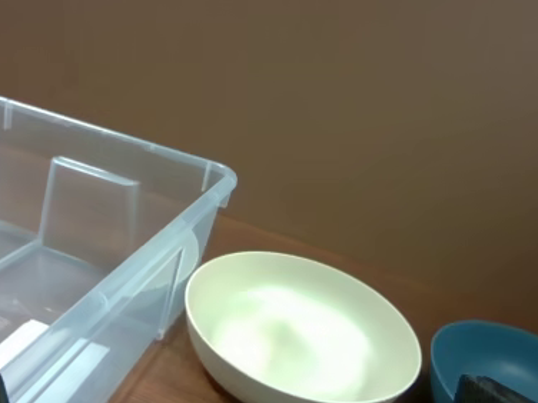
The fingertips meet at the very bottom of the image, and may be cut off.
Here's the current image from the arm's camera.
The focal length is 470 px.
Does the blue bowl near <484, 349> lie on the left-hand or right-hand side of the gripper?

right

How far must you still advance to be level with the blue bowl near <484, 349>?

28.5 cm

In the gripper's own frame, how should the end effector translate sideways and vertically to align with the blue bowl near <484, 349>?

23.0 cm right, 22.0 cm down

